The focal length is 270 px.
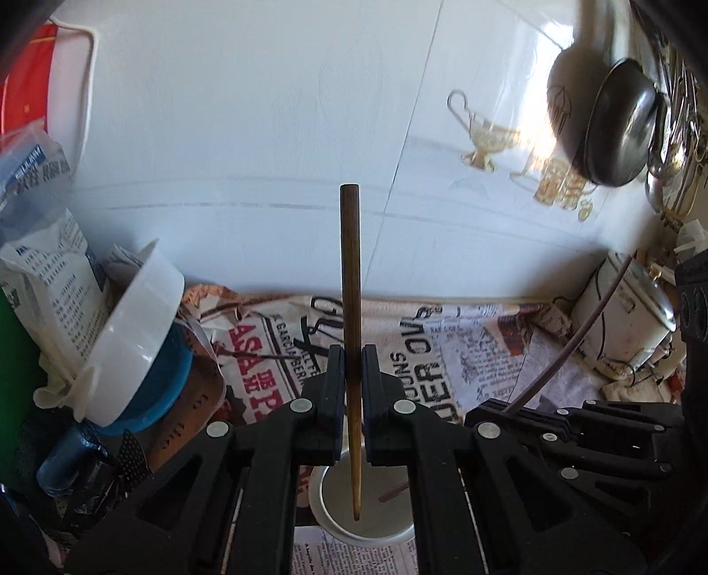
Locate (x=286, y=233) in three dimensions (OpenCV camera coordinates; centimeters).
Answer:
(-7.4, -5.6, 28.7)

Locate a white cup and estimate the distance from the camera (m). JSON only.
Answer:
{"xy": [341, 500], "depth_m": 0.154}

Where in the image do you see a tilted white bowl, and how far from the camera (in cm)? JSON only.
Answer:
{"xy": [133, 336], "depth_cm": 13.6}

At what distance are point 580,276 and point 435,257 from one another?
435mm

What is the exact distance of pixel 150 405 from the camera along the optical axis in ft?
0.596

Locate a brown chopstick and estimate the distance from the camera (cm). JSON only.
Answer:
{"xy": [351, 274], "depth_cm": 10.7}

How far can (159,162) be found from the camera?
0.646 feet

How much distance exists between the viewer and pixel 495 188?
0.963ft

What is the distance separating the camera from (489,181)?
28.6cm

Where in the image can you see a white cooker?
(629, 319)

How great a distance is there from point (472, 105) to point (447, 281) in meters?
0.248

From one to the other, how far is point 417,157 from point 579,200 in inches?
12.78

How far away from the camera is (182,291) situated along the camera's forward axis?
200 millimetres

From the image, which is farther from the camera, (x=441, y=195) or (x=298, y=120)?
(x=441, y=195)

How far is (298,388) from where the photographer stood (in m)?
0.296

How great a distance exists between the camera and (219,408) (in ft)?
0.822

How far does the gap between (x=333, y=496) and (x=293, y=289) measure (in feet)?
0.806

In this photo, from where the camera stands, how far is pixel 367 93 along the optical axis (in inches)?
7.99

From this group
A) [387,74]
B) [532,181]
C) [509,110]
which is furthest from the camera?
[532,181]

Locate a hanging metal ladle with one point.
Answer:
(620, 124)

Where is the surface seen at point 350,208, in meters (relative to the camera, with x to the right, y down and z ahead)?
(-0.002, -0.029, 0.099)

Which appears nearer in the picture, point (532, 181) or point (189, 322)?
point (189, 322)
